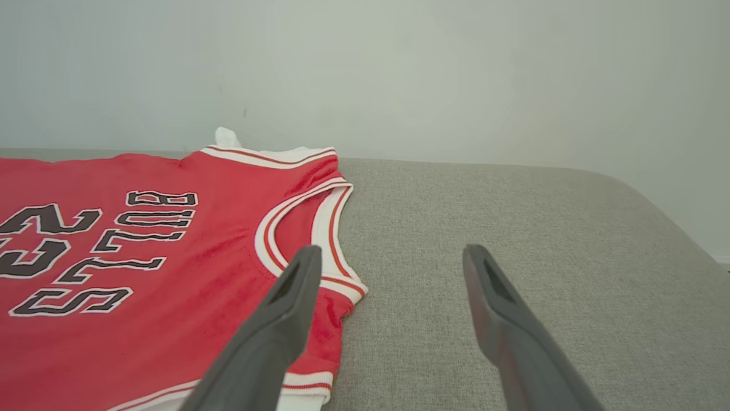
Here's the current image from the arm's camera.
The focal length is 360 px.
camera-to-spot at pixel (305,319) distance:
89 mm.
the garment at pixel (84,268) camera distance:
260 mm.
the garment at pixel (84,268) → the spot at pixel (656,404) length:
372 mm.
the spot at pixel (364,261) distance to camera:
270 mm.
